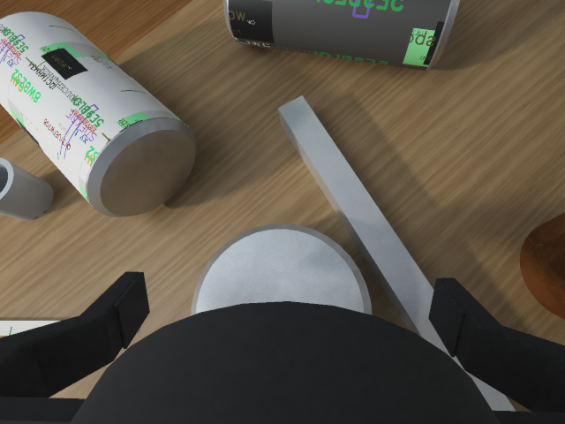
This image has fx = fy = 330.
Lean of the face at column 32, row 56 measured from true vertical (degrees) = 87 degrees
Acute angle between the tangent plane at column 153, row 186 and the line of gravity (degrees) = 0 degrees
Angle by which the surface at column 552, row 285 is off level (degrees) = 87 degrees
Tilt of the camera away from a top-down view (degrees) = 19 degrees
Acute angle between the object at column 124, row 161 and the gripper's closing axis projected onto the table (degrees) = 42 degrees
